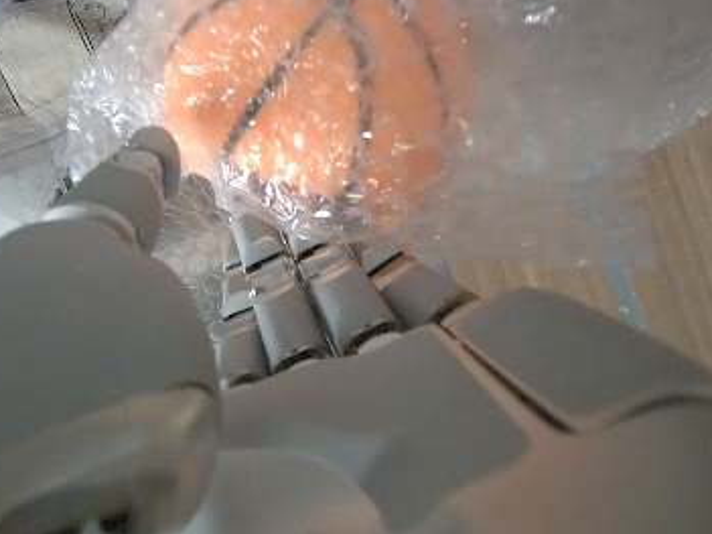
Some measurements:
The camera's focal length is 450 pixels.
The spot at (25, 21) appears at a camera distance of 47 cm.
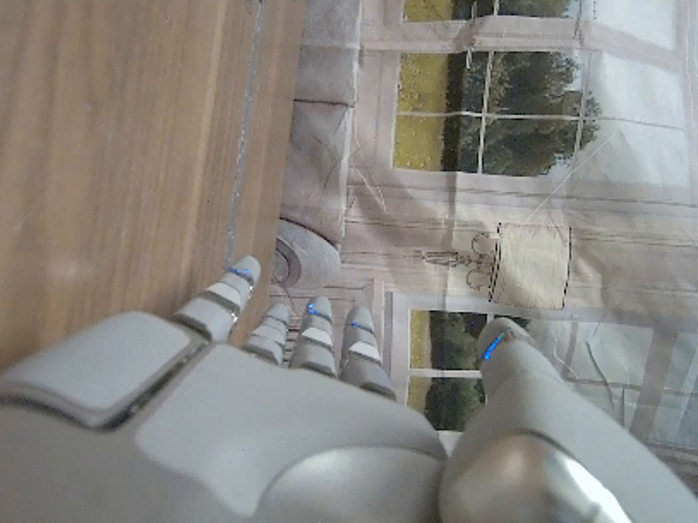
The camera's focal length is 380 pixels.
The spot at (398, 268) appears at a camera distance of 57 cm.
